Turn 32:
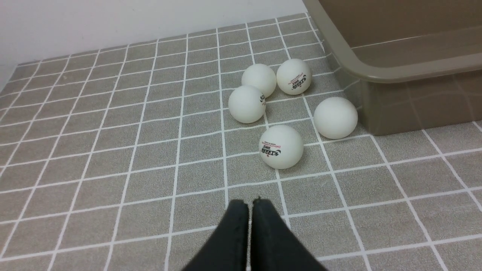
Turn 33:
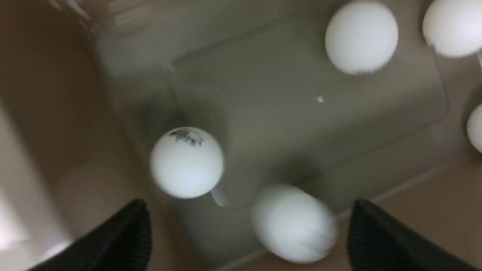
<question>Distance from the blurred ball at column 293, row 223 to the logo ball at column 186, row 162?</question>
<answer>About 74 mm.</answer>
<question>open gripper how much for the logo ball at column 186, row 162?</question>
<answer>That'd be about 39 mm.</answer>
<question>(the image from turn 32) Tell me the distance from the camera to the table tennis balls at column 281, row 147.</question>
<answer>296 mm.</answer>
